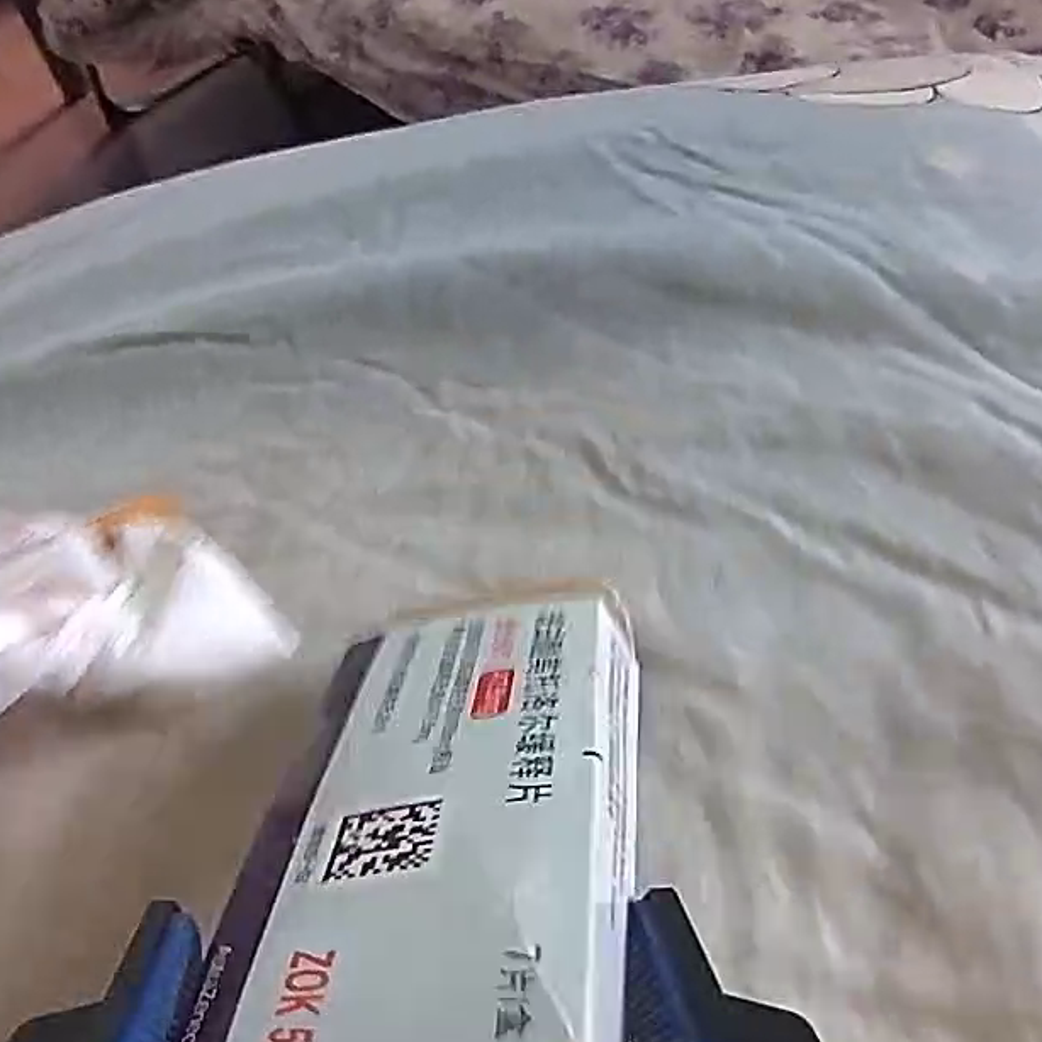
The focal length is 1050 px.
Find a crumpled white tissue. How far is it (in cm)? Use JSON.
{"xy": [41, 627], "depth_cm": 18.1}
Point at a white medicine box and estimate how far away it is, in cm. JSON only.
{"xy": [465, 830], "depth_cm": 12.1}
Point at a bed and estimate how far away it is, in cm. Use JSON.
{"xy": [924, 593], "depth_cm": 16.7}
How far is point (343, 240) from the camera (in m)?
0.27
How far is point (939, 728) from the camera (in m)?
0.15
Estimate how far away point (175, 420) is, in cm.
24.7
